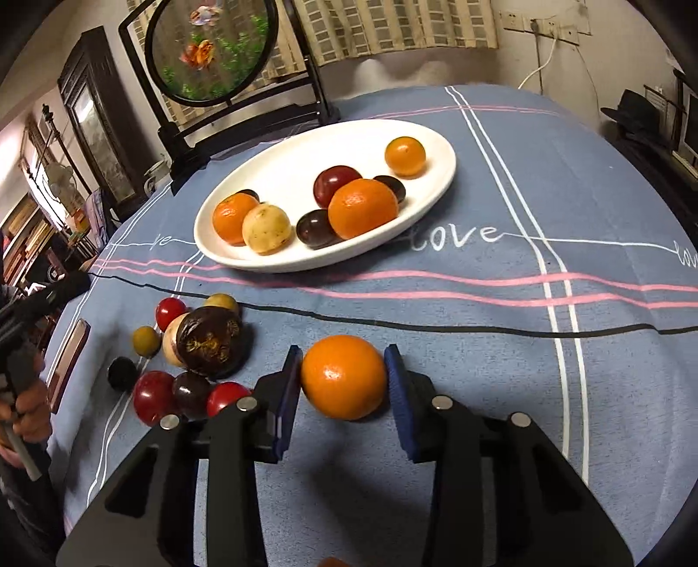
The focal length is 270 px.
In terms of distance to the camera, between the surface at (304,80) and the surface at (181,278) the larger belongs to the surface at (304,80).
Seen from the camera, the surface at (326,383) lies at a depth of 0.10 m.
Between the surface at (491,220) and the surface at (576,304), the one that comes first in depth is the surface at (576,304).
